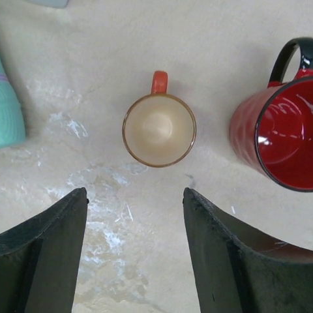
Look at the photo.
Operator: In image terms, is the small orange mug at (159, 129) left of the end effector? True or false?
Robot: false
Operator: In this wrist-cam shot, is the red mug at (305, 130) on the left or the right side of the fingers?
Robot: right
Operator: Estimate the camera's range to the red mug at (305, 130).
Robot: 28.4 cm
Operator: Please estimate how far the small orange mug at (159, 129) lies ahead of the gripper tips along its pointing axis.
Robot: 14.1 cm
